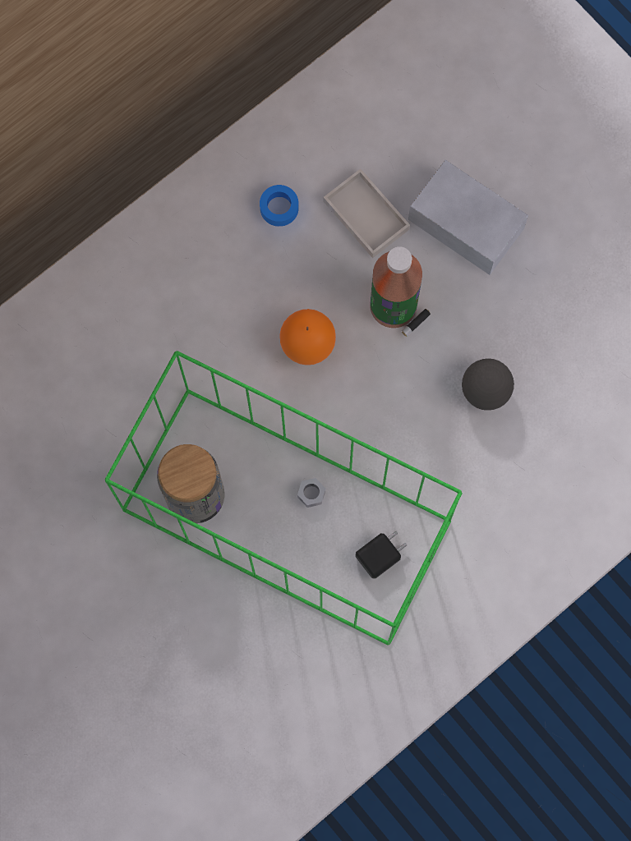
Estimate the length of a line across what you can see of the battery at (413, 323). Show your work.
Physical size ≈ 4.6 cm
Edges: (403, 334), (428, 310)
Size in the image = √((428 - 403)² + (334 - 310)²) = 35 px
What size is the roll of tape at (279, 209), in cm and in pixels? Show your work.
Physical size ≈ 5.6 cm
Edges: (279, 185), (279, 226)
Size in the image = 226 - 185 = 41 px
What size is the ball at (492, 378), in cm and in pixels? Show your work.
Physical size ≈ 6.4 cm
Edges: (469, 402), (505, 366)
Size in the image = √((505 - 469)² + (402 - 366)²) = 51 px
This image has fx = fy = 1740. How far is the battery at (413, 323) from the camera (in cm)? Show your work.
Depth = focal length · physical size / size in the image = 1740 · 4.6 / 35 = 228.7 cm
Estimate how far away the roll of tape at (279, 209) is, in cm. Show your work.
Depth = focal length · physical size / size in the image = 1740 · 5.6 / 41 = 237.7 cm
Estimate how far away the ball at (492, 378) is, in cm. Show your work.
Depth = focal length · physical size / size in the image = 1740 · 6.4 / 51 = 218.4 cm
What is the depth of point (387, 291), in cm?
215.1
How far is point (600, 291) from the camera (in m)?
2.294
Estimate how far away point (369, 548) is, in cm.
218.9
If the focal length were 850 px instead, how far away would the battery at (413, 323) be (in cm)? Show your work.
Depth = focal length · physical size / size in the image = 850 · 4.6 / 35 = 111.7 cm
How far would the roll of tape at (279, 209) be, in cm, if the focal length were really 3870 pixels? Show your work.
Depth = focal length · physical size / size in the image = 3870 · 5.6 / 41 = 528.6 cm
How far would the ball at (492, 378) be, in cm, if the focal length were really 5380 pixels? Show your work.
Depth = focal length · physical size / size in the image = 5380 · 6.4 / 51 = 675.1 cm
